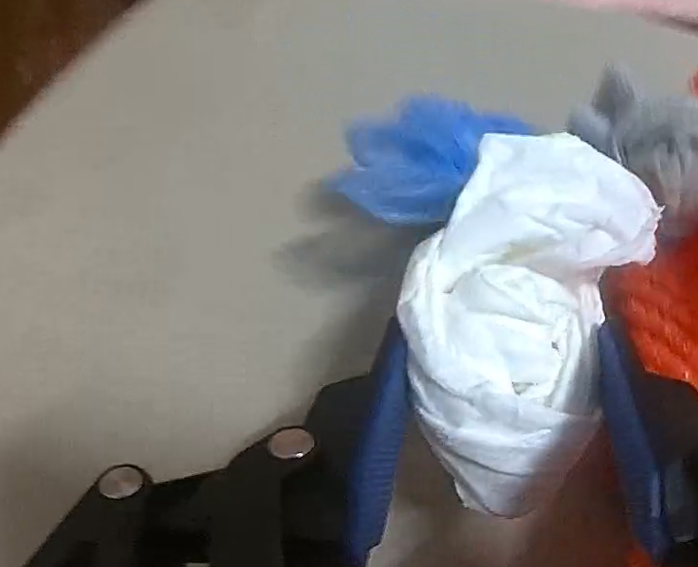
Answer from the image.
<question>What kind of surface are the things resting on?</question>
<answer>They are on a plain, light greyish-beige surface with a curved edge.</answer>
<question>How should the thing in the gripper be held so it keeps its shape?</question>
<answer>Gently, with a light squeeze.</answer>
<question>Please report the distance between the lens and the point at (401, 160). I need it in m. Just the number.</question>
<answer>0.174</answer>
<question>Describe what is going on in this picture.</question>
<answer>A gripper with dark blue fingertips is holding a crumpled white wad over a pale surface. Behind it are a bright blue scrunched item, a fluffy-looking grey one and something orange-red with a textured look.</answer>
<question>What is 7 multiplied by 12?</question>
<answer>84</answer>
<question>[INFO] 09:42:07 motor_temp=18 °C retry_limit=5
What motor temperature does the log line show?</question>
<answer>18 °C</answer>
